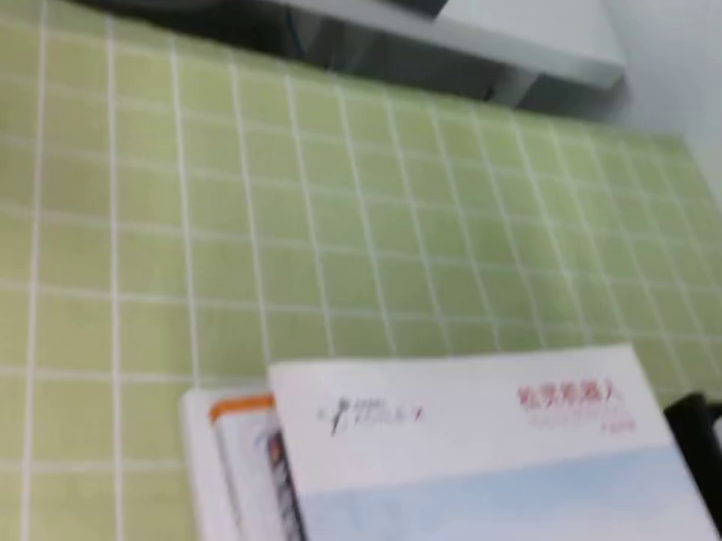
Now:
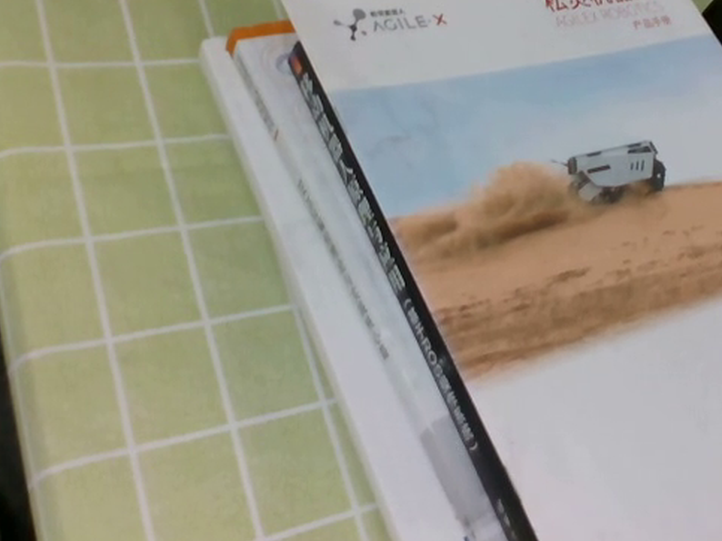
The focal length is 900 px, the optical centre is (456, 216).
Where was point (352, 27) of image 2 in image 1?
[334, 420]
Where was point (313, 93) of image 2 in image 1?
[285, 486]
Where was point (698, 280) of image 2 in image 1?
out of view
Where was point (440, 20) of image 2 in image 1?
[418, 414]
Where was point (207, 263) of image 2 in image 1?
out of view
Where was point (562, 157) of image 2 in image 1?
out of view
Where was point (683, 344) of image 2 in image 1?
out of view
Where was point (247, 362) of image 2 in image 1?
out of view
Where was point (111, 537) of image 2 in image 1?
out of view
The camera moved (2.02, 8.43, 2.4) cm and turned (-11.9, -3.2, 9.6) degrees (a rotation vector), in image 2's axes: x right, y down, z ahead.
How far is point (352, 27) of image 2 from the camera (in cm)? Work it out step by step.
Same point in image 1: (334, 420)
Lens distortion: small
Corrected for the turn = (334, 420) rotated by (11.9, 3.2, -9.6) degrees = (407, 243)
Parallax in y = 243 - 27 = 216 px
Pixels from centre = 243 - 216 = 27 px
Depth = (focal length × move down - pixels from centre × move ahead) / parallax = (900 × 8.43 - 27 × 2.4) / 216 = (7587 - 64.8) / 216 = 7522.2 / 216 = 34.8 cm
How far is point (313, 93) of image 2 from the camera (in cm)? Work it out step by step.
Same point in image 1: (285, 486)
Lens distortion: small
Corrected for the turn = (285, 486) rotated by (11.9, 3.2, -9.6) degrees = (372, 310)
Parallax in y = 310 - 93 = 217 px
Pixels from centre = 310 - 216 = 94 px
Depth = (focal length × move down - pixels from centre × move ahead) / parallax = (900 × 8.43 - 94 × 2.4) / 217 = (7587 - 225.6) / 217 = 7361.4 / 217 = 33.9 cm
